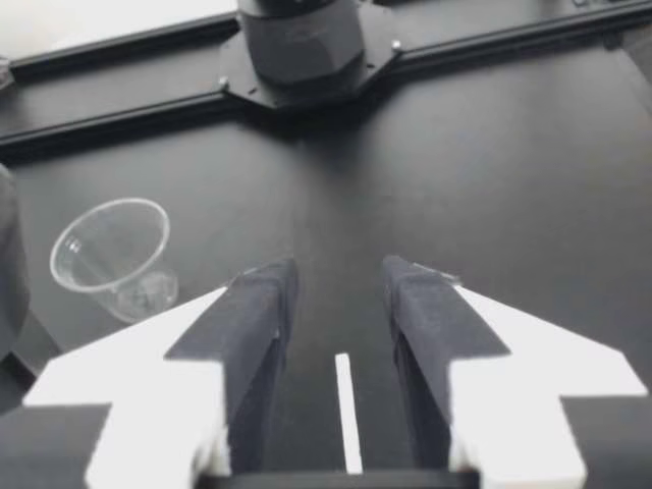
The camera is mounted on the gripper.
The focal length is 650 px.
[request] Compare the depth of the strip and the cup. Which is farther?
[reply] The cup, it's more distant.
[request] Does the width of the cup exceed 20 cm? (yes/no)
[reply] no
